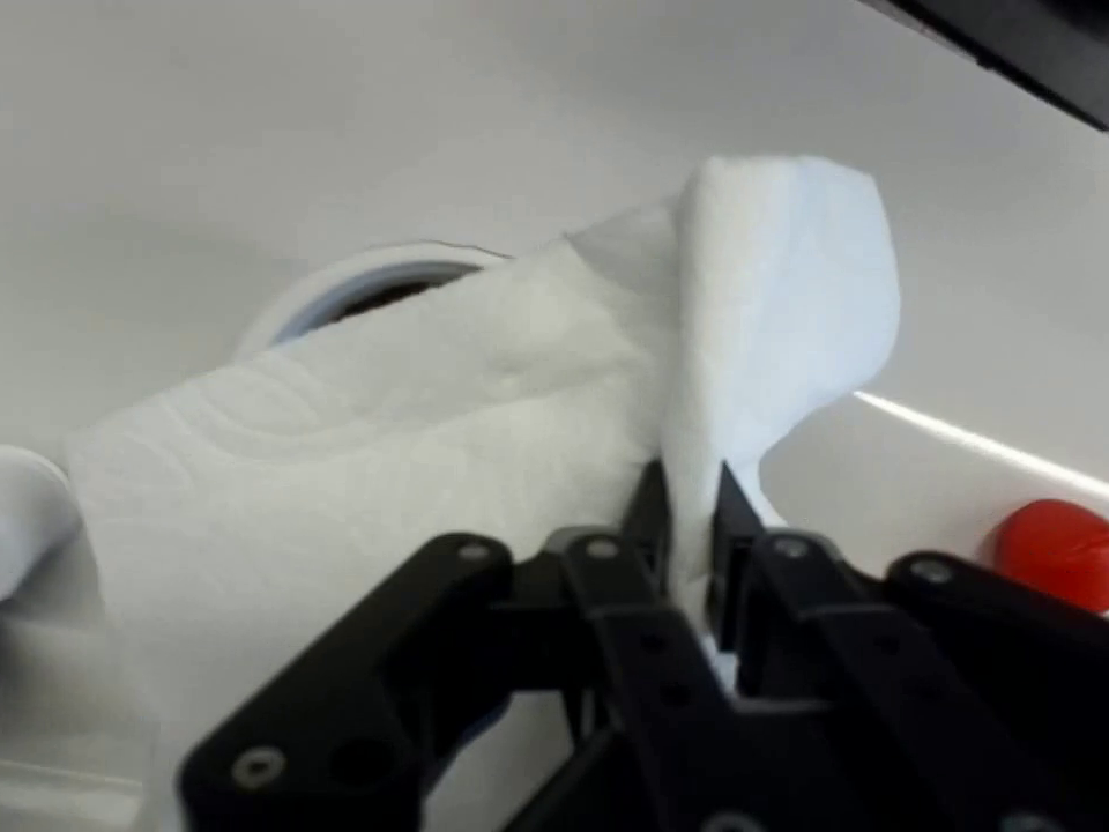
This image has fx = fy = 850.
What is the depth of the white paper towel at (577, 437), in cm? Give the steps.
Physical size ~ 17.0 cm
Edge pixels: (121, 631), (897, 302)
Size in pixels = sqrt((897 - 121)**2 + (631 - 302)**2) = 843 px
Depth = focal length * physical size / size in pixels = 850 * 17.0 / 843 = 17.1 cm
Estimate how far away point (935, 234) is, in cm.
38.1
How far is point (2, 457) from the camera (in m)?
0.33
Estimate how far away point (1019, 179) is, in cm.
37.9
